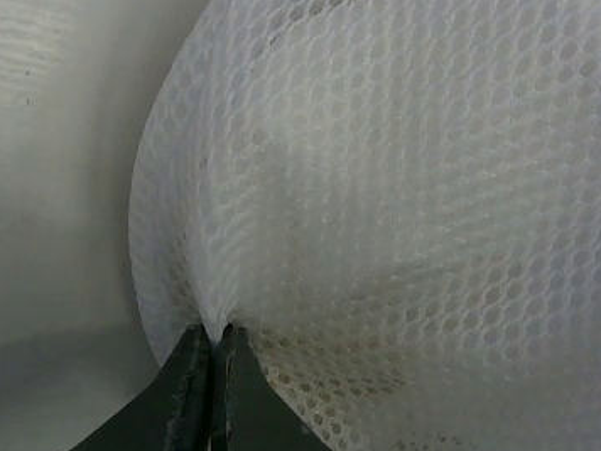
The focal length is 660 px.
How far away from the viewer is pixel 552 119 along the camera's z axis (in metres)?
0.139

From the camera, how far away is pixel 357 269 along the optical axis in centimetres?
14.5

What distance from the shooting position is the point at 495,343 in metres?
0.144

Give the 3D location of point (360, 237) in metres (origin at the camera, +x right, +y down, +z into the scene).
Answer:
(0.013, 0.003, 0.144)

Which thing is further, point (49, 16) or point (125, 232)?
point (125, 232)

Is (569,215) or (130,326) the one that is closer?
(569,215)

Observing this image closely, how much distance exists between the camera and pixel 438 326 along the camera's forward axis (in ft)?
0.478

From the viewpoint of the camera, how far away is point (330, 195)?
0.469 ft

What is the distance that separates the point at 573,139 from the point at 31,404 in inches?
5.14

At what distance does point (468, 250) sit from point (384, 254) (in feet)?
0.059

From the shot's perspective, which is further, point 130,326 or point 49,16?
point 130,326

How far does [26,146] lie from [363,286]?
7.9 cm

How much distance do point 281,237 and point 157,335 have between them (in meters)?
0.040

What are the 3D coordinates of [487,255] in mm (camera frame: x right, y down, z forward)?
(40, 7, 143)

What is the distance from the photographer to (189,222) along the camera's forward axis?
140mm

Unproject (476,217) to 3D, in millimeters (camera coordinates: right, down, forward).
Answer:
(38, -2, 143)

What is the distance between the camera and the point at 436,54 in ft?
0.462

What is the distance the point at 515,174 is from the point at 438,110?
21mm

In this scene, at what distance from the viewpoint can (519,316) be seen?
14.3cm

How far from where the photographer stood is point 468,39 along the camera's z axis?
139 millimetres

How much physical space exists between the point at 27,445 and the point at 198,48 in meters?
0.097
